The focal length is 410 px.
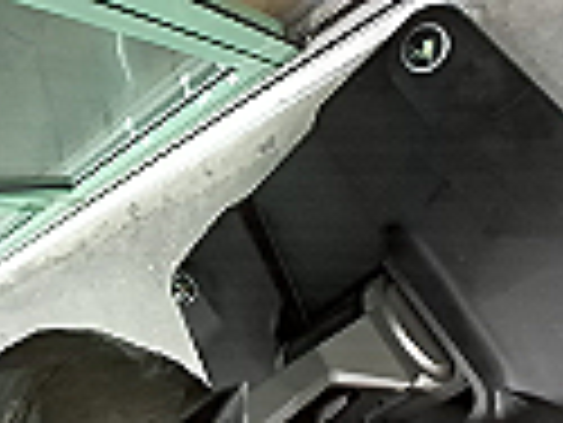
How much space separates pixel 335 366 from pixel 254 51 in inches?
23.57

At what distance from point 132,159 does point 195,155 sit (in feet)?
0.611

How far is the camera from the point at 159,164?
118.9cm

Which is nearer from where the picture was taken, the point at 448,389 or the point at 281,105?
the point at 448,389

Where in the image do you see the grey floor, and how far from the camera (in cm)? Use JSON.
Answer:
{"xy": [87, 254], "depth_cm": 147.9}

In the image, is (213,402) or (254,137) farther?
(254,137)

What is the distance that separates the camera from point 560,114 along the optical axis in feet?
1.226

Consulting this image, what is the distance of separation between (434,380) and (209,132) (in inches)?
32.34

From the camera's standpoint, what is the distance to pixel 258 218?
25.98 inches

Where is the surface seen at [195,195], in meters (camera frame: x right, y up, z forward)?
(-0.228, 0.043, 1.125)

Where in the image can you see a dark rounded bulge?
(65,375)

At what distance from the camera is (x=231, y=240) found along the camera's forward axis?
2.224 ft

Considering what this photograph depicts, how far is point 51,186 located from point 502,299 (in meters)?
1.267

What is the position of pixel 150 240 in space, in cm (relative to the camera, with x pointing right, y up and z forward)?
(-39.1, -8.9, 127.0)

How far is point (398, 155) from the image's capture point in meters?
0.475

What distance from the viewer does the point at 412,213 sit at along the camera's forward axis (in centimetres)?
46.7

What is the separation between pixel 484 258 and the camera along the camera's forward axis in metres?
0.423

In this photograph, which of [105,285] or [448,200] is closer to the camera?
[448,200]

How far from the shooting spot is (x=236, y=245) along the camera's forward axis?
673 millimetres
